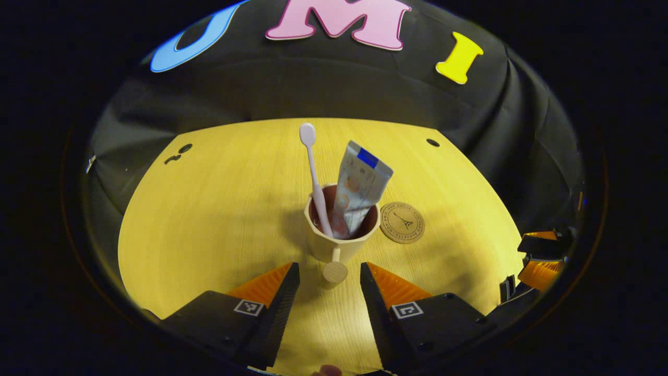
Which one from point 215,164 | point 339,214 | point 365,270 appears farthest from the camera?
point 215,164

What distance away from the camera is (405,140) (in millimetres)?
480

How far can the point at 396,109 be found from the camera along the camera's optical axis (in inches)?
18.44

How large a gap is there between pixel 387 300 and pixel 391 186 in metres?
0.285

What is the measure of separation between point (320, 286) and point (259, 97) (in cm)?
53.1

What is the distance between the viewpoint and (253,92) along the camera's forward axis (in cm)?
35.5

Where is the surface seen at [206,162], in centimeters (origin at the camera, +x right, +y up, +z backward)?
(-31.9, 8.8, -32.8)

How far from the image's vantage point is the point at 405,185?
0.342 m

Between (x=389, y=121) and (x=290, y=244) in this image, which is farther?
(x=389, y=121)

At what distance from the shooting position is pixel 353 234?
0.184 metres

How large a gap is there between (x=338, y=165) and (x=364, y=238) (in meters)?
0.245

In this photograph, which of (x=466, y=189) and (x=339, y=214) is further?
(x=466, y=189)

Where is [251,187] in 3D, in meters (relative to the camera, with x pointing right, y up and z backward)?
(-0.155, 0.012, -0.293)

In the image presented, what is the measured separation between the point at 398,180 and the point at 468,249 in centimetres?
23.7

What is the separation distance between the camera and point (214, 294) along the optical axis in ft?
0.204

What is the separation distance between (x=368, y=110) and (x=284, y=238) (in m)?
0.488

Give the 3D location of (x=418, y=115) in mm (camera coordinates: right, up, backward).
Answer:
(313, 321, -490)

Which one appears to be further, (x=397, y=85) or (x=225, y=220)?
(x=397, y=85)

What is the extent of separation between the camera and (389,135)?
48.6 cm

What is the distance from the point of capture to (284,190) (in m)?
0.298

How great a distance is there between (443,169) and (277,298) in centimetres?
50.3

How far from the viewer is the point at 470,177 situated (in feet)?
1.326

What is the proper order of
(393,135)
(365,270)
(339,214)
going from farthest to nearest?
(393,135) → (339,214) → (365,270)
